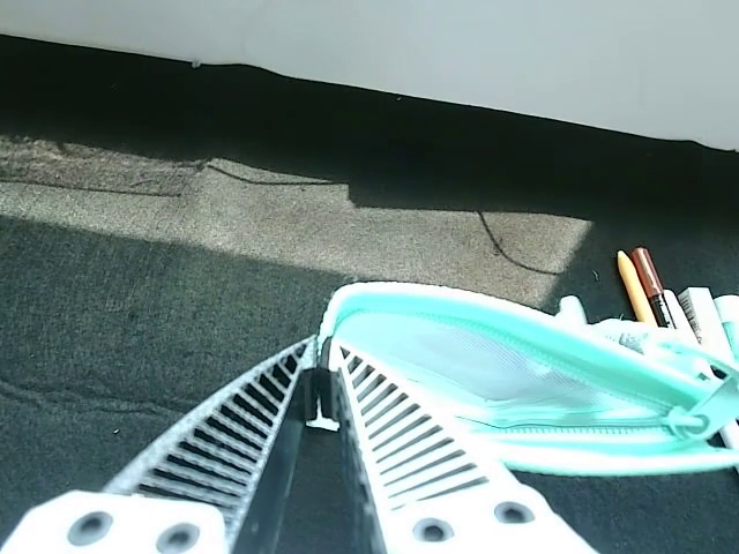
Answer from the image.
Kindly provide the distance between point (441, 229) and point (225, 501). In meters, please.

0.291

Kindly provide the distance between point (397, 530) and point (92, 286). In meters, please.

0.296

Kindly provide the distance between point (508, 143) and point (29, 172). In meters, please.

0.338

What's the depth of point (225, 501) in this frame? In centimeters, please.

8.3

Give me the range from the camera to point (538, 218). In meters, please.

0.367

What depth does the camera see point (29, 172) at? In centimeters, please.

35.4

